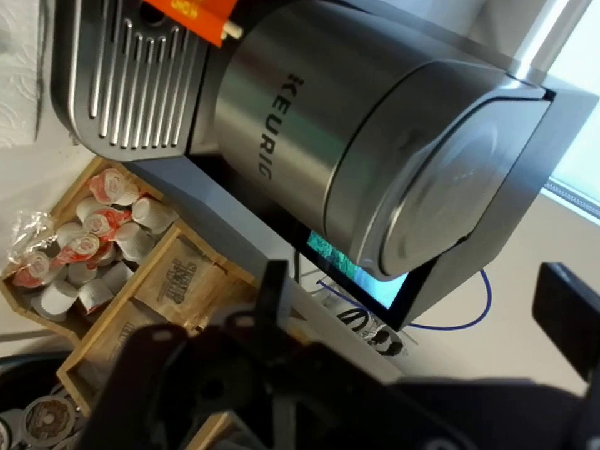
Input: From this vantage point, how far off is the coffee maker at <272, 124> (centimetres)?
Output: 23.5
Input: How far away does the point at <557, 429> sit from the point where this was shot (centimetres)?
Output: 8.0
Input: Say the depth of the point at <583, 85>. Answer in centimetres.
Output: 79.7
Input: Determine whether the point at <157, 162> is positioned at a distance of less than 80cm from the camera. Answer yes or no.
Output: Yes
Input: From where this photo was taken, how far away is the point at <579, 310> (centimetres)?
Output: 12.8
